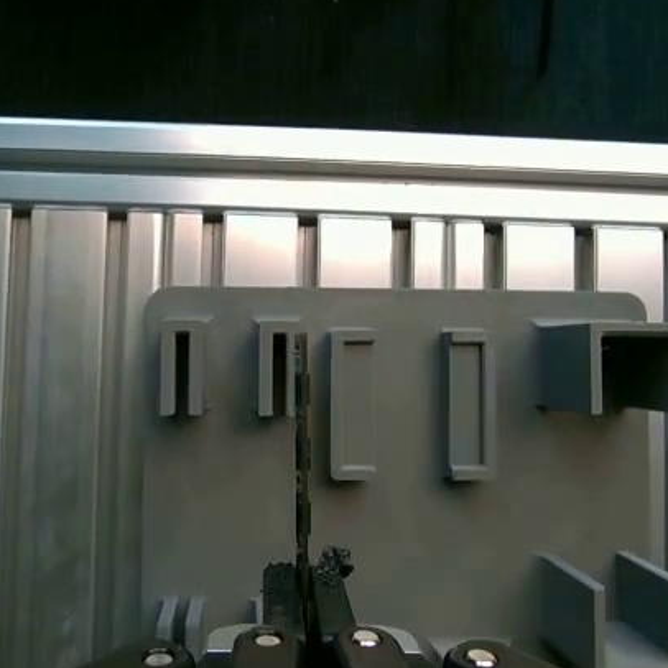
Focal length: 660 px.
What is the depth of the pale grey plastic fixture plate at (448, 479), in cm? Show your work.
Physical size: about 20.4 cm
Opposite edges: (144, 481), (648, 488)
Size in the image = sqrt((648 - 144)^2 + (488 - 481)^2) = 504 px
Depth = focal length * physical size / size in the image = 660 * 20.4 / 504 = 26.7 cm
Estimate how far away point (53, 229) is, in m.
0.267
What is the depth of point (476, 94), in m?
1.073
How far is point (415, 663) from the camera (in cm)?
10.5
